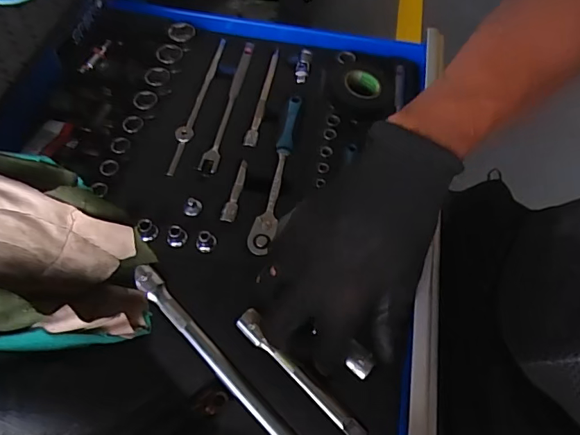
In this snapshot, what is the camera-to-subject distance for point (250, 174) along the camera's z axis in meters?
0.43

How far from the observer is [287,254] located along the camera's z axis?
309 millimetres

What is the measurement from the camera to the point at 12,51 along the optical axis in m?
0.37

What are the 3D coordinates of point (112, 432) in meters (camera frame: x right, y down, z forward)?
(-0.084, 0.102, 0.219)

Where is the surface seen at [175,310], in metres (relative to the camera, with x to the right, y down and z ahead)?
(-0.089, 0.072, 0.358)

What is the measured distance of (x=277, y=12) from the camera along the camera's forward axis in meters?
1.74

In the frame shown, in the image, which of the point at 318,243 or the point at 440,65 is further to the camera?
the point at 440,65

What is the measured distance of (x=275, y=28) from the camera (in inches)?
19.69

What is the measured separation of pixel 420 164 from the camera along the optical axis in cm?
29.3

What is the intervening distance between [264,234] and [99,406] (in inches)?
7.92

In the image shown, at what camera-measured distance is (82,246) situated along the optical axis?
24.4 centimetres

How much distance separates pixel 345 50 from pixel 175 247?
292mm

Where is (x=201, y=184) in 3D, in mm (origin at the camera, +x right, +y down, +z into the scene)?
(-80, -30, 416)

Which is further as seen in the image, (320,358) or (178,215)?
(178,215)

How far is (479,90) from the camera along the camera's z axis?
30.8 cm

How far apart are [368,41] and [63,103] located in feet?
1.06

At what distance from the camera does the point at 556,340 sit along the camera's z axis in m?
0.32

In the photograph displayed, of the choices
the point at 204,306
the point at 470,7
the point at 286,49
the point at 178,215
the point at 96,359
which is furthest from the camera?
the point at 470,7

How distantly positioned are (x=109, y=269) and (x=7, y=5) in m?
0.28

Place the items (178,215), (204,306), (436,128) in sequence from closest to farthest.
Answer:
(436,128), (204,306), (178,215)

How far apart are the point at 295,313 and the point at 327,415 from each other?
84 mm

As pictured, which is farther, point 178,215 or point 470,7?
point 470,7

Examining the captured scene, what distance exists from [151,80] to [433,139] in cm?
30.0
